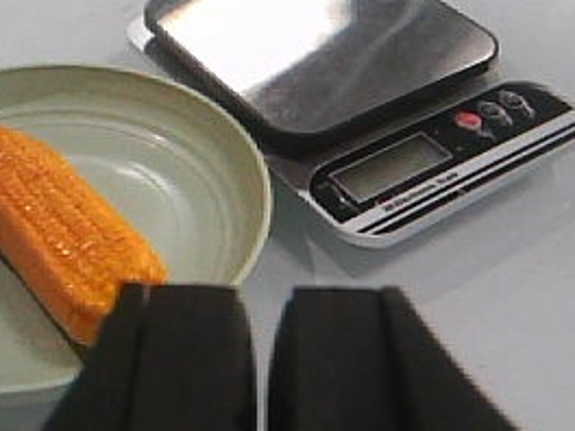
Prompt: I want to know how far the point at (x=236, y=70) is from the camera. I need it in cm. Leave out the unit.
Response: 48.8

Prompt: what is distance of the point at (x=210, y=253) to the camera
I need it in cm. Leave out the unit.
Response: 43.6

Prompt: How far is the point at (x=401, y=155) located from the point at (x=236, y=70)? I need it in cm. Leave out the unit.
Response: 8.7

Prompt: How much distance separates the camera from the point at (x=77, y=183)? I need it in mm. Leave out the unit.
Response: 422

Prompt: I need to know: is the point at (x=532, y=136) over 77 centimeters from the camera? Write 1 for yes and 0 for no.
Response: 0

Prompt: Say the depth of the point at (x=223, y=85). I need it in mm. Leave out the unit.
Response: 479

